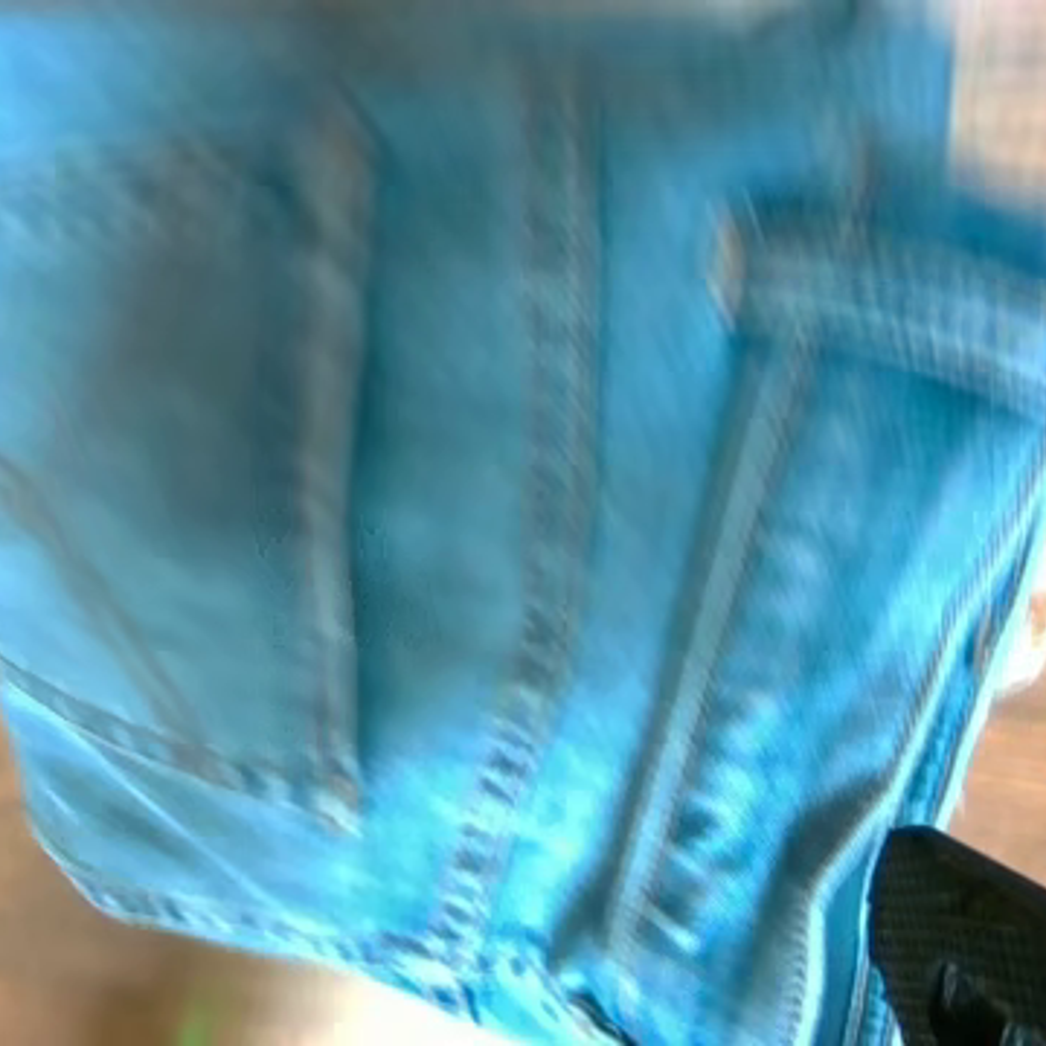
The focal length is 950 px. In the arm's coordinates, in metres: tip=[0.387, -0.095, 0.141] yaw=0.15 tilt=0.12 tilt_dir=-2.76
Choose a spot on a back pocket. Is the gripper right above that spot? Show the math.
Back pocket: pixel (120, 292)
Where the gripper would land: (499, 377)
Gap right in the image ≈ -0.090 m
Gap up in the image ≈ 0.019 m
Image right, in the arm's axes = (cos(yaw), sin(yaw)) = (cos(0.15), sin(0.15)) = (0.989, 0.149)
Image up, in the arm's axes = (-sin(yaw), cos(yaw)) = (-0.149, 0.989)
Move = gap right × image right + gap up × image up = -0.090 × (0.989, 0.149) + 0.019 × (-0.149, 0.989) = (-0.092, 0.005) m
New position = tip + move = (0.387, -0.095) + (-0.092, 0.005) = (0.295, -0.090) m
Distance to move = √((-0.092)² + 0.005²) = 0.092 m
Lined up (within 0.02 m)? 0.092 ≥ 0.02, so no
